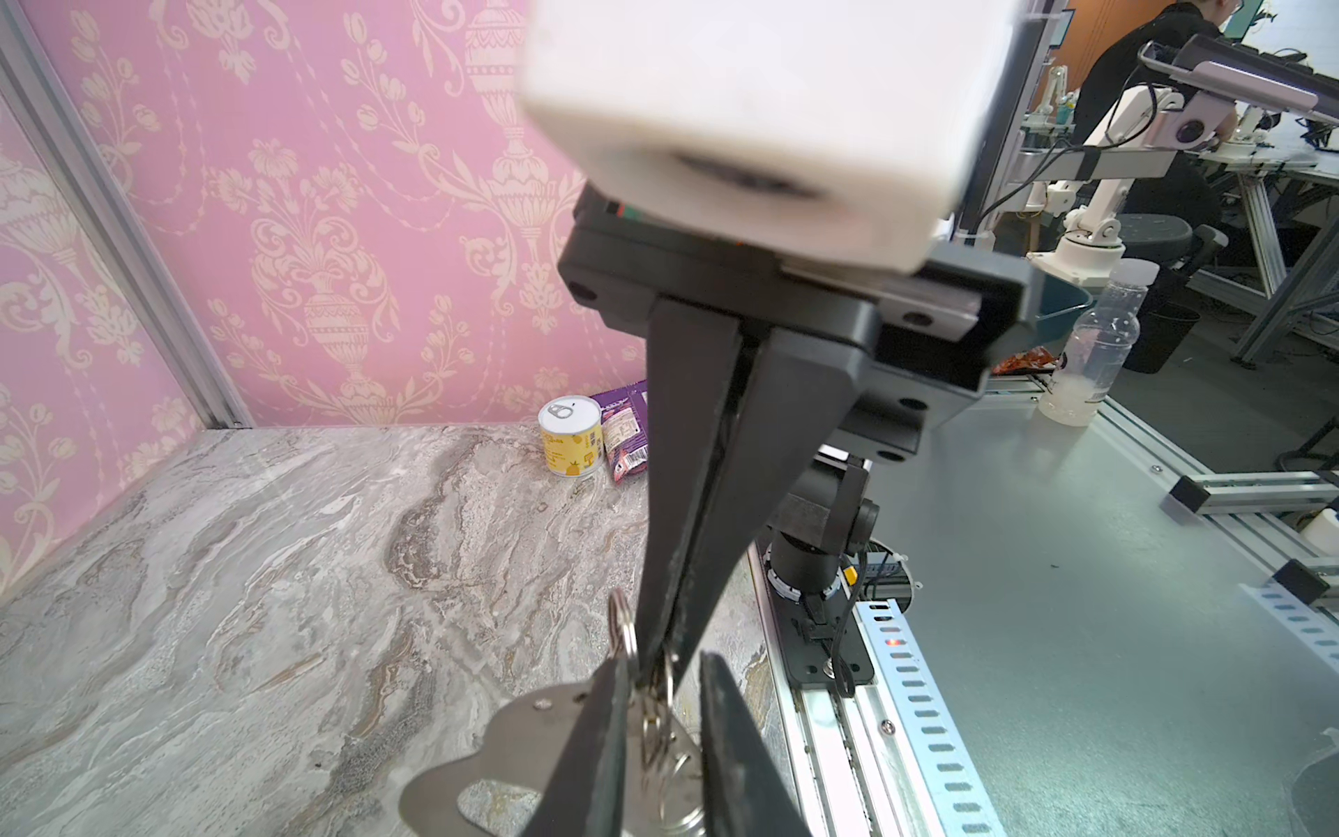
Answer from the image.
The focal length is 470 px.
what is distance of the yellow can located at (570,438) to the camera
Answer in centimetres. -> 55 cm
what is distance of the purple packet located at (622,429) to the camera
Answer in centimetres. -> 60 cm
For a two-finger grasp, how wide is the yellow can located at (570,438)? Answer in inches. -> 3 in
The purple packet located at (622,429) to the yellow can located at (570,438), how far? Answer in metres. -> 0.08 m
